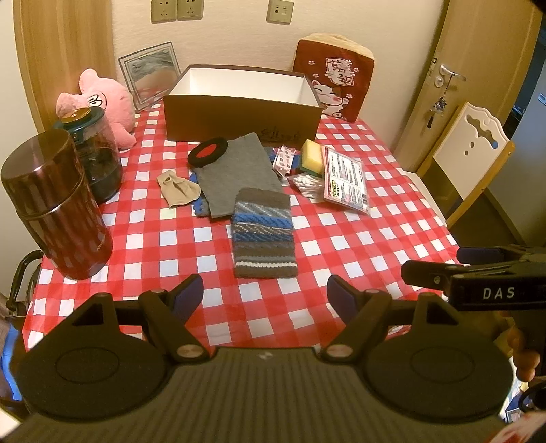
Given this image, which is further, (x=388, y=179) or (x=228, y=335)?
(x=388, y=179)

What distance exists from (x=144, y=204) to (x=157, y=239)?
8.5 centimetres

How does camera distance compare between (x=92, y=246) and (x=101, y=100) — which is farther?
(x=101, y=100)

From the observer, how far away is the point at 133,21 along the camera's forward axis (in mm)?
560

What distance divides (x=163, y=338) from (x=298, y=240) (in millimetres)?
360

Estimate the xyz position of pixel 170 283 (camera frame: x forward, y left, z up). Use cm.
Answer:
(33.5, 13.3, -9.2)

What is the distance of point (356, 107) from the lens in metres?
0.69

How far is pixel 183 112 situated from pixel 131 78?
0.862ft

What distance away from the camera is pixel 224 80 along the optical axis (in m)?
0.67

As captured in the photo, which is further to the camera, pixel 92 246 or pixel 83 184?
pixel 92 246

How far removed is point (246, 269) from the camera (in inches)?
13.90

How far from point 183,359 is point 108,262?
358mm

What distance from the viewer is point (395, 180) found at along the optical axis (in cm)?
56.9

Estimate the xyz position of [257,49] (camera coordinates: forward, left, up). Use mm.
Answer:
(759, 30, 592)

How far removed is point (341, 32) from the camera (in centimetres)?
74.5

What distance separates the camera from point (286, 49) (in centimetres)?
77.8

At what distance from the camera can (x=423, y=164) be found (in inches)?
47.39

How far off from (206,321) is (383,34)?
1136 millimetres

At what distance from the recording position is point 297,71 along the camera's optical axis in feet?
2.21

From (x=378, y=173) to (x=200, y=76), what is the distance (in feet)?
1.86

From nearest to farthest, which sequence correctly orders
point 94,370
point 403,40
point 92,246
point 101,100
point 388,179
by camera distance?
point 94,370
point 92,246
point 101,100
point 388,179
point 403,40

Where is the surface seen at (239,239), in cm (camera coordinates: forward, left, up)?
(38.0, 3.9, -3.3)

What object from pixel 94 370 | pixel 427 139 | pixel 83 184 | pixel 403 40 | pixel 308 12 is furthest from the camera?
pixel 427 139
